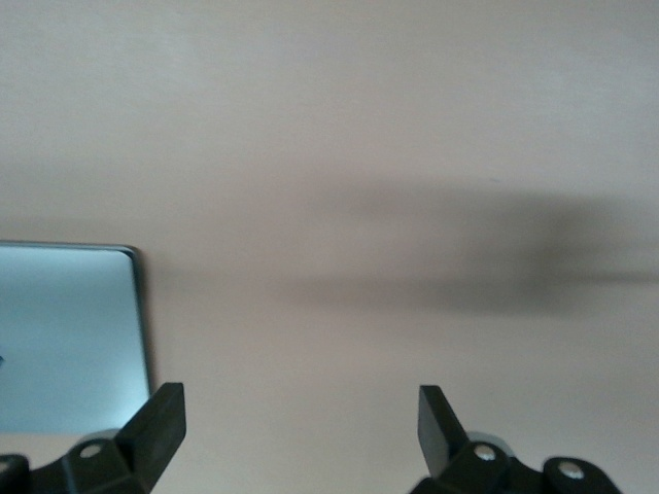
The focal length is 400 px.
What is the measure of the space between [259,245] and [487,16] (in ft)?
0.908

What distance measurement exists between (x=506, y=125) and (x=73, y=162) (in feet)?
1.258

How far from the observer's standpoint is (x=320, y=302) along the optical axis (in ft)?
1.294

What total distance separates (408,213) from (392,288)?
3.00 inches

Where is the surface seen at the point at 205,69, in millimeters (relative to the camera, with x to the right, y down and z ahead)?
(-106, -150, 331)

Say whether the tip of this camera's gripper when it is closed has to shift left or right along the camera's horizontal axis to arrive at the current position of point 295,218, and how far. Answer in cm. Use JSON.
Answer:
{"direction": "left", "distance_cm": 2.4}

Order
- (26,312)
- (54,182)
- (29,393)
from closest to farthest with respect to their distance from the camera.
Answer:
(54,182)
(26,312)
(29,393)

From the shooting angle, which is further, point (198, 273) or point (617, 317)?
point (617, 317)

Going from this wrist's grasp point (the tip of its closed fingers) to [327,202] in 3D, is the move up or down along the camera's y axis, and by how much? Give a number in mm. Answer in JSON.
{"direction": "up", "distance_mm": 102}

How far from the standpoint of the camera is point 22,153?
1.127 feet

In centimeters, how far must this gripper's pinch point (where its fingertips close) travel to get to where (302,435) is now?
31.4

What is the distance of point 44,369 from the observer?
0.394 metres

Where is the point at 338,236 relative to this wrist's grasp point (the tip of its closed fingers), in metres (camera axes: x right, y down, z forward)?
(0.017, -0.071, 0.212)

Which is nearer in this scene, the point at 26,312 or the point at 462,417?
the point at 26,312

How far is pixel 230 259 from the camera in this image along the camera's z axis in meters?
0.378

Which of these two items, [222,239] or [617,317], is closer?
[222,239]

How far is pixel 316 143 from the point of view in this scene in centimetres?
35.1

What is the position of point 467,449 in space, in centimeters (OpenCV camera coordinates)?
(3.6, 5.4, 10.6)

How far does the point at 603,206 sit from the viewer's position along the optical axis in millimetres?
378

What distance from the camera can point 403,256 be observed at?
0.385 m

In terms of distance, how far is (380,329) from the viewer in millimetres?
406

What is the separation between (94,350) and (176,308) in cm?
9.2

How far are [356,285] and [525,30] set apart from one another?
0.873ft

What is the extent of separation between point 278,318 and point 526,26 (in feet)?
1.121

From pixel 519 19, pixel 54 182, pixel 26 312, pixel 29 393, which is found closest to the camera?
pixel 519 19

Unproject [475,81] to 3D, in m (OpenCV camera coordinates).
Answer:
(0.123, -0.144, 0.341)

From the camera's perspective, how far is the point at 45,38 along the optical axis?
0.320m
